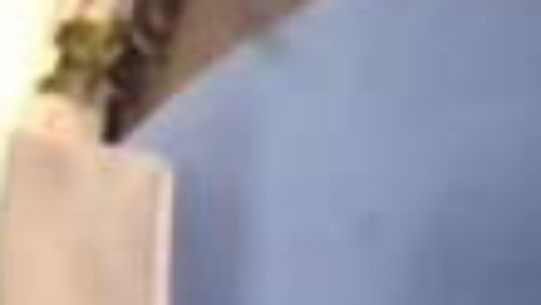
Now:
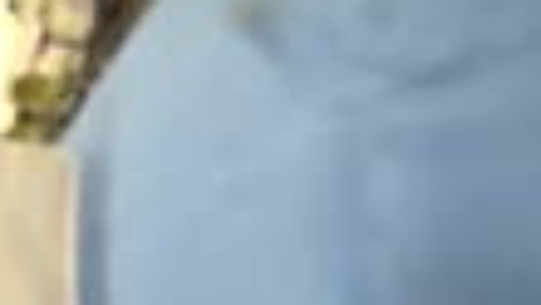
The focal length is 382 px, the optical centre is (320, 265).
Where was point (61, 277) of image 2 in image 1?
out of view
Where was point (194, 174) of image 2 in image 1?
out of view
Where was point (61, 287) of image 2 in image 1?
out of view
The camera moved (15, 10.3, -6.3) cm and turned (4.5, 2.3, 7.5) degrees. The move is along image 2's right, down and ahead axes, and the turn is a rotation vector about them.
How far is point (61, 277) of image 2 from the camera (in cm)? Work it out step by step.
In image 1: out of view, so can't triangulate
Depth by eye ≈ 38.7 cm
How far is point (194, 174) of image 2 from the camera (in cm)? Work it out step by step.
In image 1: out of view, so can't triangulate
Depth by eye ≈ 23.2 cm
